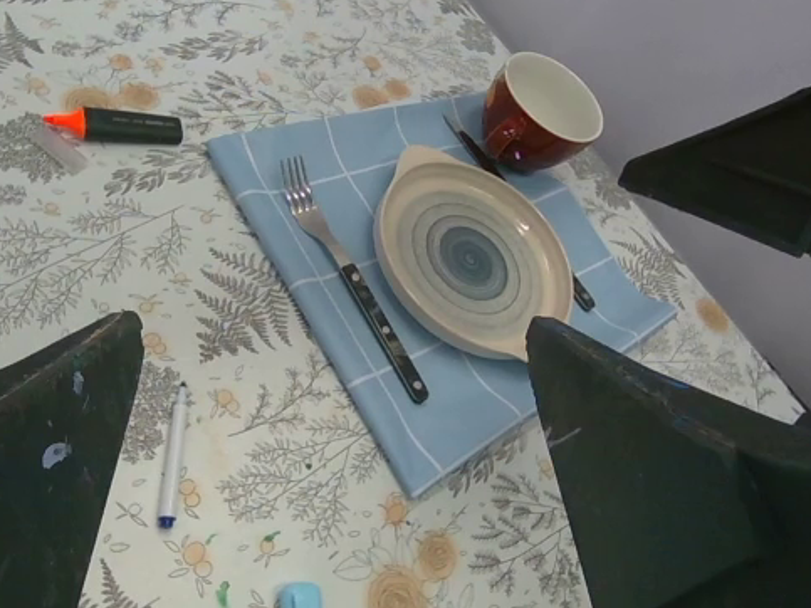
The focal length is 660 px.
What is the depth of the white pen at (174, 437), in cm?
38.8
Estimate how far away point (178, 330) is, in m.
0.437
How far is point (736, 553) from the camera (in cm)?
7.2
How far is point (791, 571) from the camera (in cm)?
6.3
